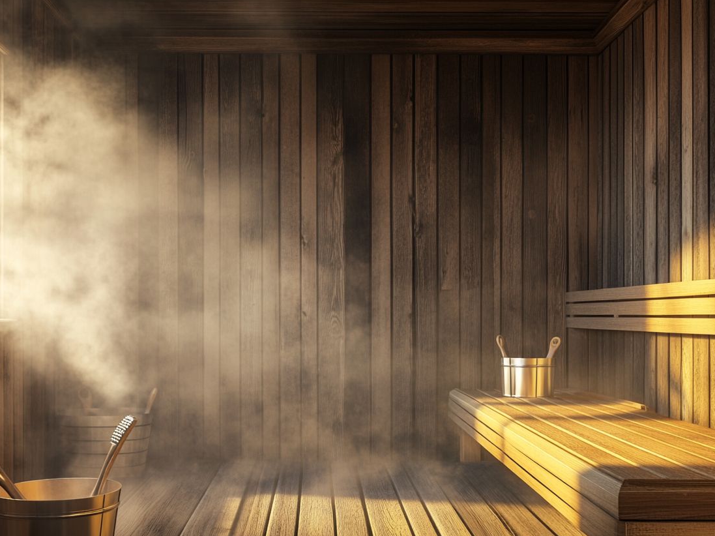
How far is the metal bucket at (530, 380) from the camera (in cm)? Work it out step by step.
Edges: (501, 377), (553, 377)
Real span across the view ≈ 19.8 cm
Span in the image = 553 − 501 = 52 px
Focal length ≈ 690 px
Distance from the camera = focal length × real span / span in the image = 690 × 19.8 / 52 = 262.7 cm
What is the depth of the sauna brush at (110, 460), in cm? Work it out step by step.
Edges: (131, 415), (91, 495)
Real span across the view ≈ 23.0 cm
Span in the image = √((131 − 91)² + (495 − 415)²) = 89 px
Distance from the camera = focal length × real span / span in the image = 690 × 23.0 / 89 = 178.3 cm
